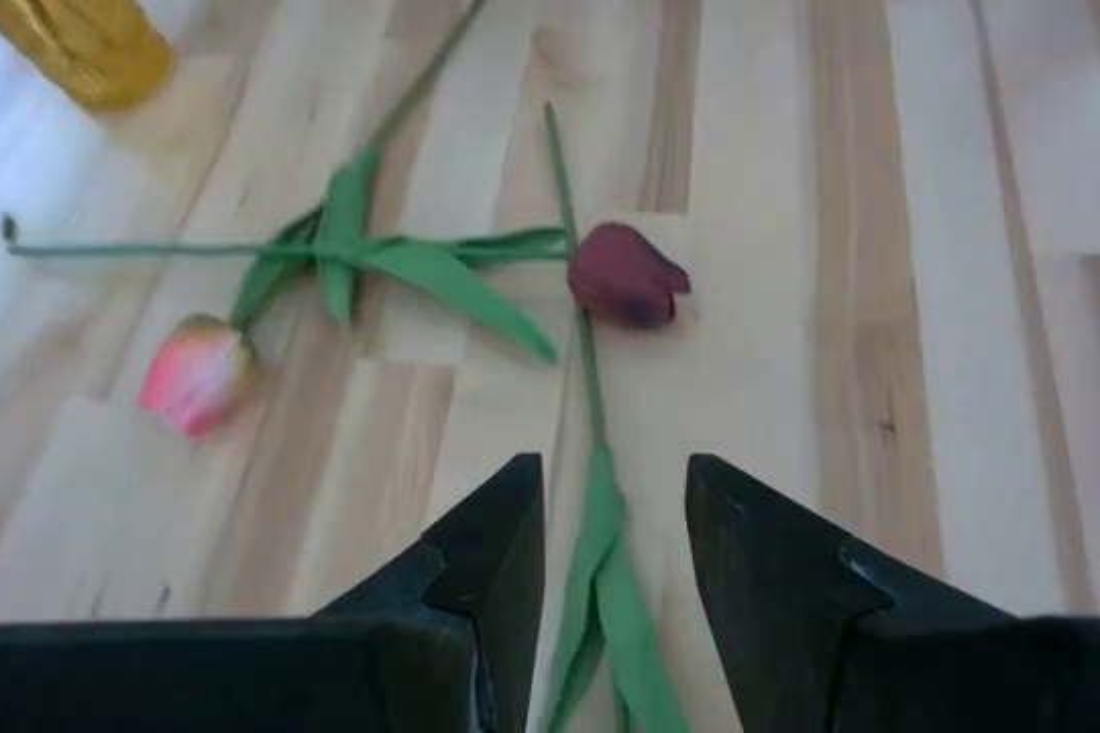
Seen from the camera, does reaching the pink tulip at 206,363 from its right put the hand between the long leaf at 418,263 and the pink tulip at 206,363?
Yes

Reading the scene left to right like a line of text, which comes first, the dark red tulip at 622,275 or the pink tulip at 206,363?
The pink tulip

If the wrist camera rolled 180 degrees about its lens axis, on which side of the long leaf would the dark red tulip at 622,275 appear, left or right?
Left

